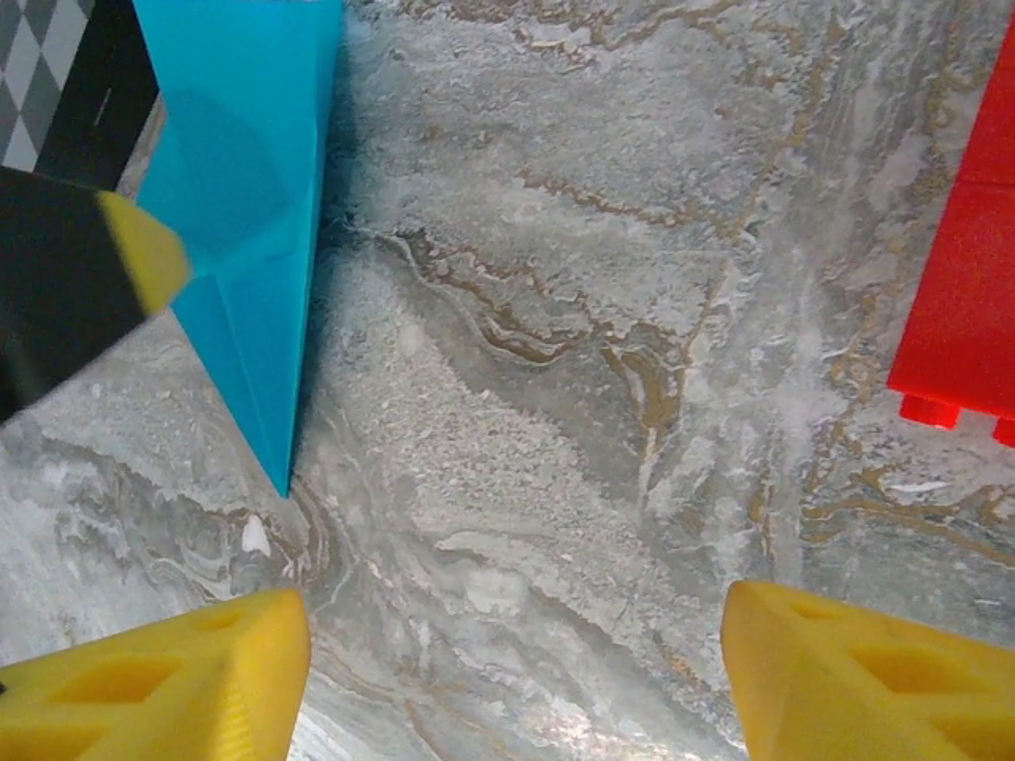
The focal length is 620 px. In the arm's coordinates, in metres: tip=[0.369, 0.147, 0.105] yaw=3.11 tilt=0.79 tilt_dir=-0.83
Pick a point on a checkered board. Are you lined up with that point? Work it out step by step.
Checkered board: pixel (40, 30)
Where the gripper would land if lowered straight down: (704, 536)
Offset right in the image ≈ -0.327 m
Offset up in the image ≈ 0.249 m
Image right, in the arm's axes = (cos(yaw), sin(yaw)) = (cos(3.11), sin(3.11)) = (-1.000, 0.032)
Image up, in the arm's axes = (-sin(yaw), cos(yaw)) = (-0.032, -1.000)
Move = offset right × image right + offset up × image up = -0.327 × (-1.000, 0.032) + 0.249 × (-0.032, -1.000) = (0.319, -0.259) m
Goal = tip + move = (0.369, 0.147) + (0.319, -0.259) = (0.688, -0.112) m
Distance to move = √(0.319² + (-0.259)²) = 0.411 m
Lined up (within 0.02 m)? 0.411 ≥ 0.02, so no
